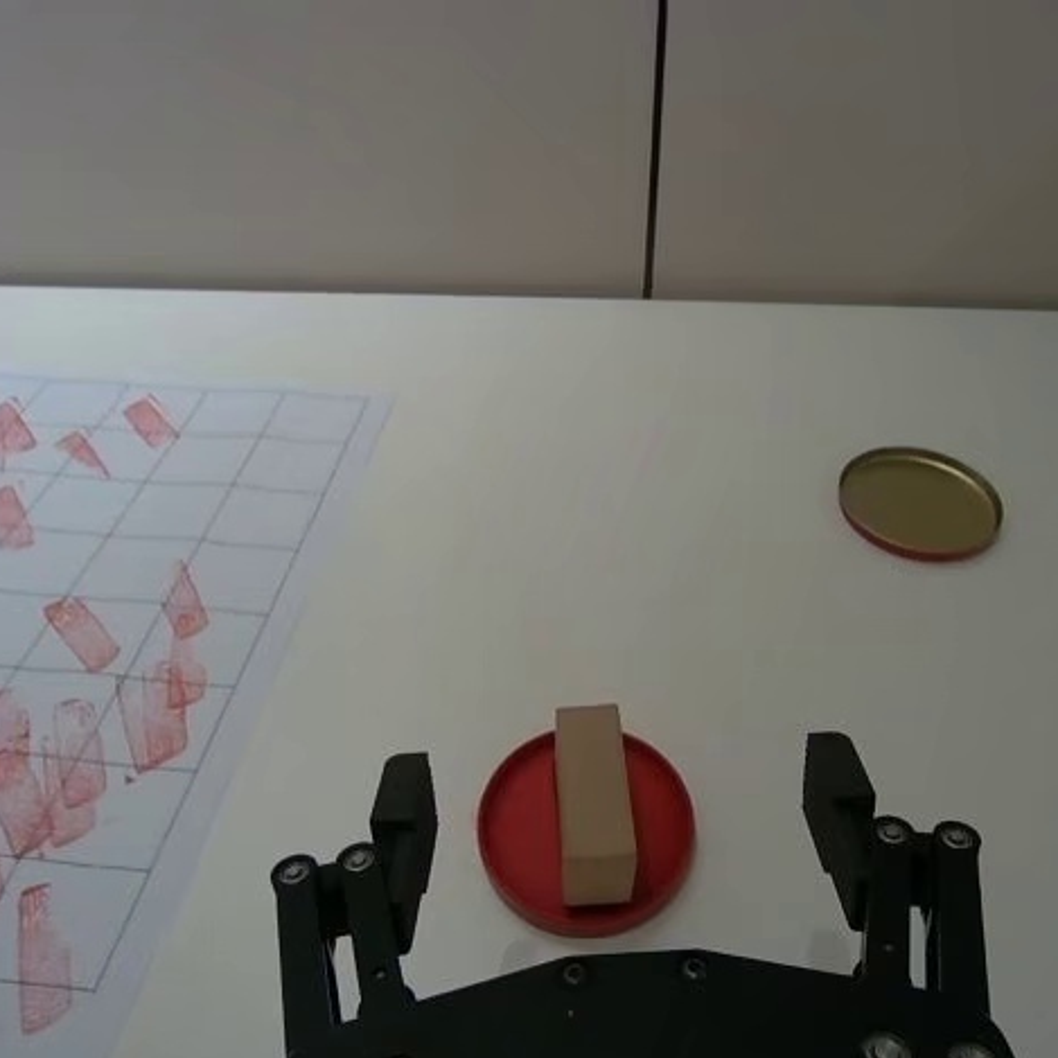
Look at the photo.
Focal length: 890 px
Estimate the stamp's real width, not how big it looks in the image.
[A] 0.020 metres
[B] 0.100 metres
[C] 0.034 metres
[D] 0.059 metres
A
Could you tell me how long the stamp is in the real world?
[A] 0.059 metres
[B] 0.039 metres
A
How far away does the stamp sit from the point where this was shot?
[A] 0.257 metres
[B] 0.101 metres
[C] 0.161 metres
A
